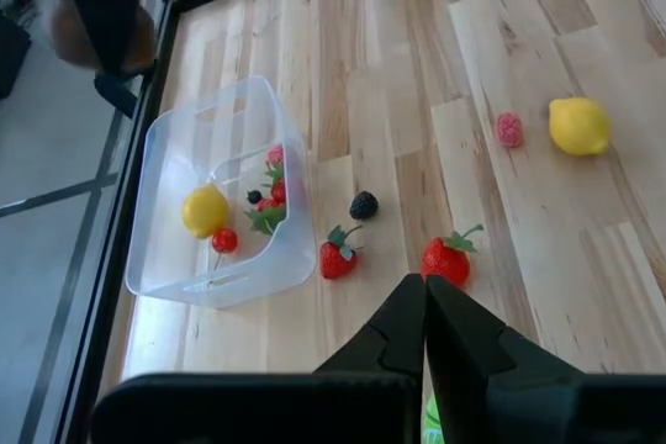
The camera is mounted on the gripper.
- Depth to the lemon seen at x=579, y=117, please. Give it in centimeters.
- That's 30.9 cm.
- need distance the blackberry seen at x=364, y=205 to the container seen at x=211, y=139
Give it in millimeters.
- roughly 240 mm
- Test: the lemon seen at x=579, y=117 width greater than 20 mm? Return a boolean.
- true
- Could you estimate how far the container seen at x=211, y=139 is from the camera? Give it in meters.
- The depth is 0.470 m.
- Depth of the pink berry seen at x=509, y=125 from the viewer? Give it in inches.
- That's 13.4 in.
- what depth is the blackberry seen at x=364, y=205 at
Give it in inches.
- Roughly 13.8 in.
